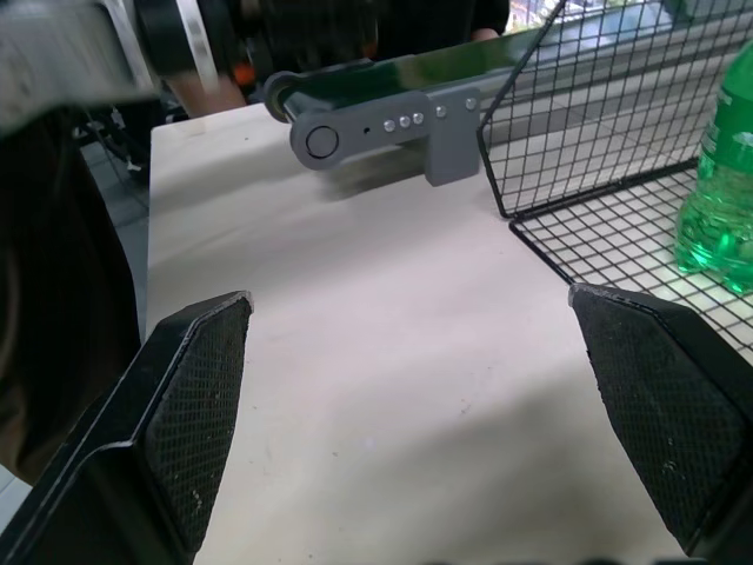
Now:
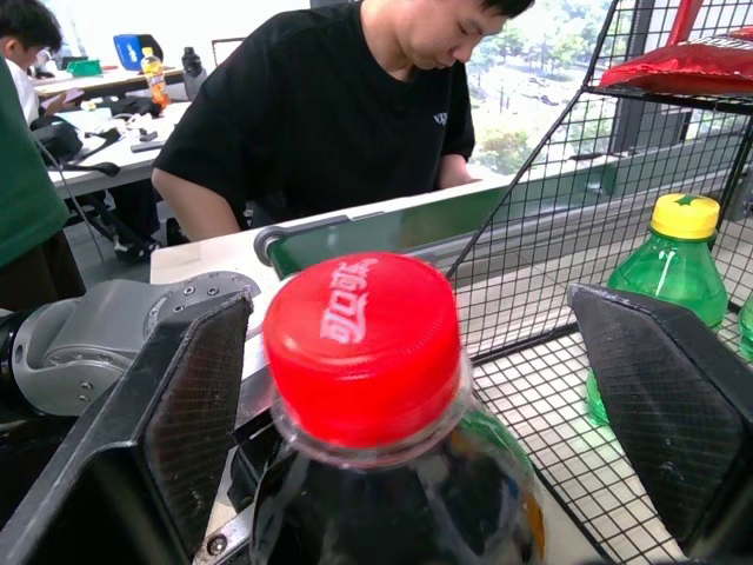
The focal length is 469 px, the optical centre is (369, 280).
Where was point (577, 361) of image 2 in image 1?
[654, 211]
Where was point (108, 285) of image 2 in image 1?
[72, 78]
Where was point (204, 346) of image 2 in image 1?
on the gripper
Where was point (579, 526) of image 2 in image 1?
hidden
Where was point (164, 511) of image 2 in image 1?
on the gripper
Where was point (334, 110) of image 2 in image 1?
out of view
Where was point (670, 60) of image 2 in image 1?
out of view
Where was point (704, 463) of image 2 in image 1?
on the gripper
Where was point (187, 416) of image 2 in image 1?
on the gripper
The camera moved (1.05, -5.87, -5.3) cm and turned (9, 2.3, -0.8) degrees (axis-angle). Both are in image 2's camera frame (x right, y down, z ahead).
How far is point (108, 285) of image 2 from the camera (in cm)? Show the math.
Same point in image 1: (72, 78)
Lens distortion: small
With the camera's turn undone = (72, 78) rotated by (-9, -2.3, 0.8) degrees = (64, 152)
Parallax in y = 152 - 285 = -133 px
Pixels from centre = 152 - 280 = -128 px
Depth = (focal length × move down - pixels from centre × move ahead) / parallax = (469 × (-5.87) - (-128) × (-5.3)) / (-133) = (-2753.03 - 678.4) / (-133) = -3431.43 / (-133) = 25.8 cm
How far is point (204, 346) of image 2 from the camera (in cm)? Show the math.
Same point in image 1: it moves with the camera, so can't triangulate
Depth ≈ 7.4 cm
